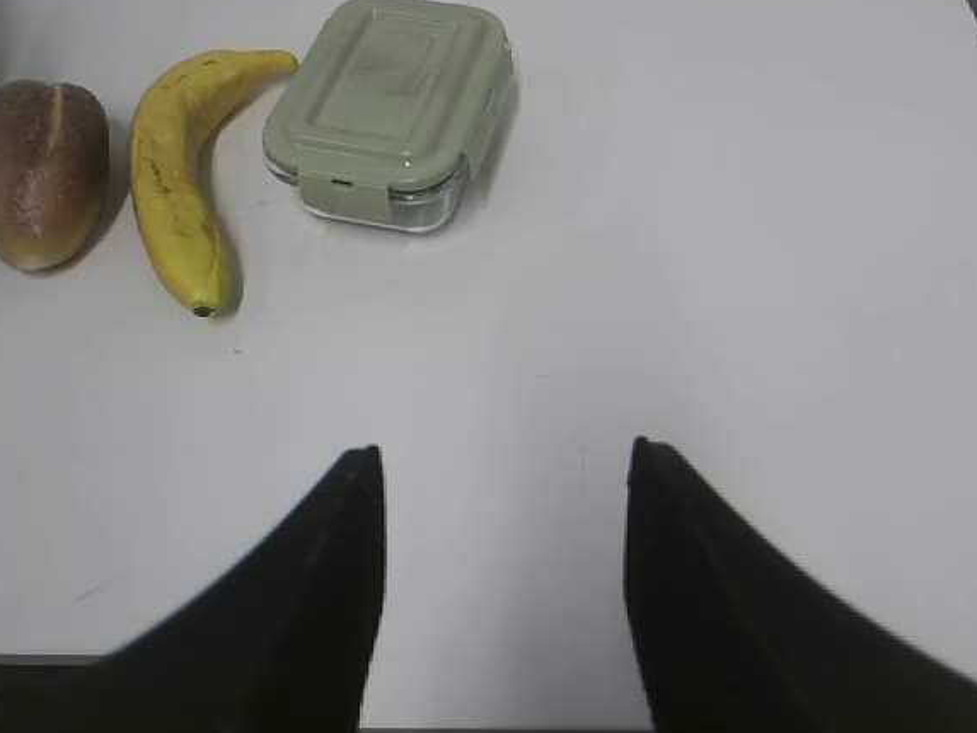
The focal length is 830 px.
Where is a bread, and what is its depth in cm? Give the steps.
Location: (33, 169)
Opposite edges: (36, 80), (36, 271)
Span in the image = 271 - 80 = 191 px
Real span ≈ 9.9 cm
Depth = focal length * real span / span in the image = 830 * 9.9 / 191 = 43.0 cm
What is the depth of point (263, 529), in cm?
36.0
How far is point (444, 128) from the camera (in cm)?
41.5
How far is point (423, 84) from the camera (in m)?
0.43
